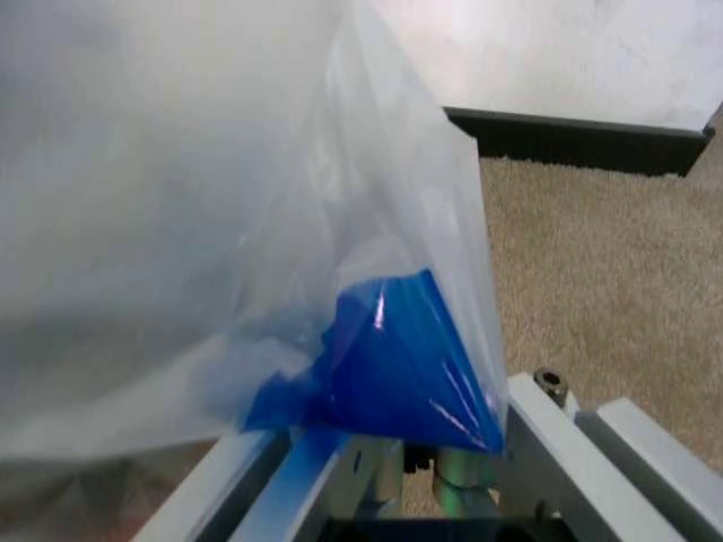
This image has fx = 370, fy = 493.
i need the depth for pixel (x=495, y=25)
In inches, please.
It's about 16.0 in away.

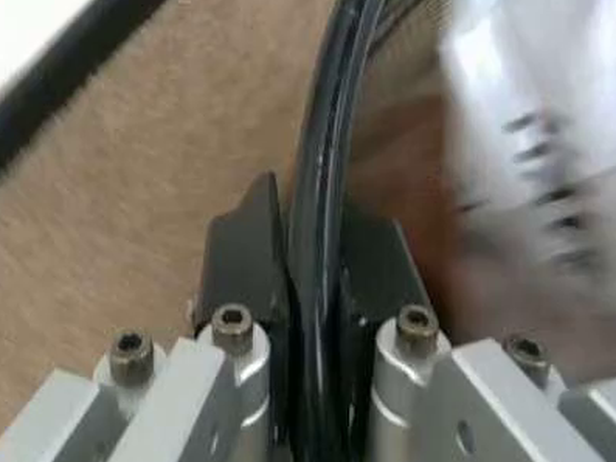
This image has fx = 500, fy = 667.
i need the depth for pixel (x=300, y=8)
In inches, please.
It's about 17.2 in away.

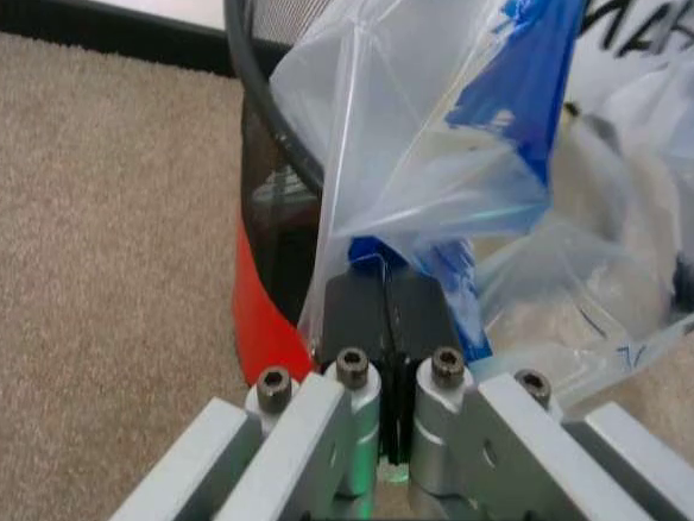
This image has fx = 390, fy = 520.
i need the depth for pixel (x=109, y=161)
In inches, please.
It's about 17.3 in away.

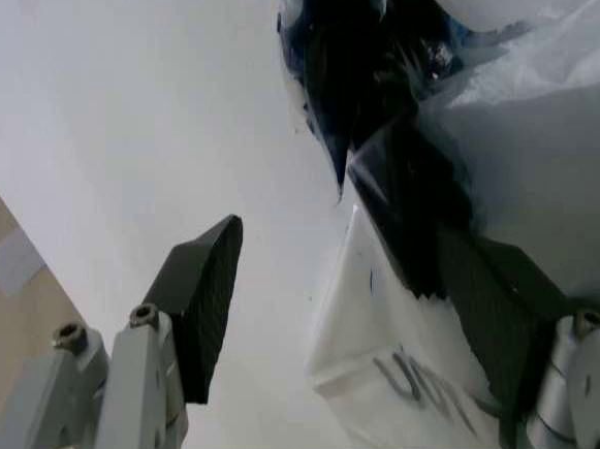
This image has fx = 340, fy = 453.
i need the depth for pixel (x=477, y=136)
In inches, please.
It's about 5.1 in away.

